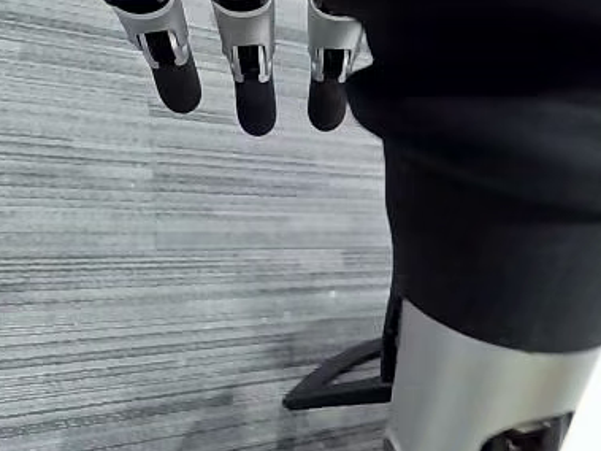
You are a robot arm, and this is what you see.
Input: Camera distance of the spot at pixel column 413, row 297 in inches?
Output: About 3.0in
Input: How far does the camera sit from the spot at pixel column 371, row 29 in inches?
Output: About 2.4in
Input: Depth to the spot at pixel column 34, row 132, please. (in inches)
Output: About 25.5in
Input: Hey, which is nearer the camera, the spot at pixel column 68, row 29 or the spot at pixel column 110, row 378?
Output: The spot at pixel column 110, row 378
Input: Range to the spot at pixel column 454, row 350 in inches?
Output: About 2.9in
Input: Find the distance between the spot at pixel column 40, row 111 and the camera. (in inches)
Output: About 25.8in
